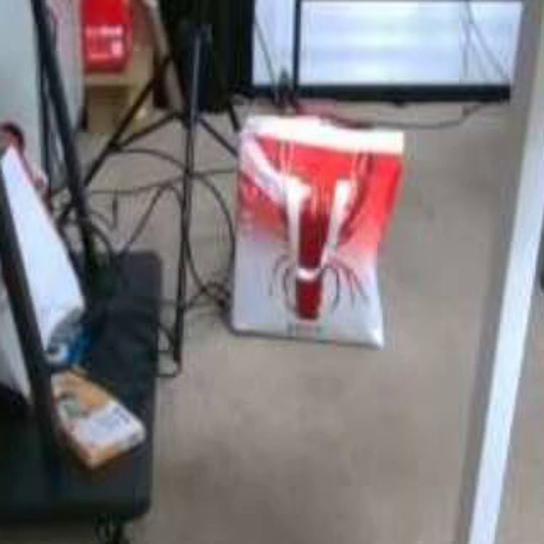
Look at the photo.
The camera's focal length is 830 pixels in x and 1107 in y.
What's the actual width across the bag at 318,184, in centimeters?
26.1 cm
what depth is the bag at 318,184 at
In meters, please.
1.482 m
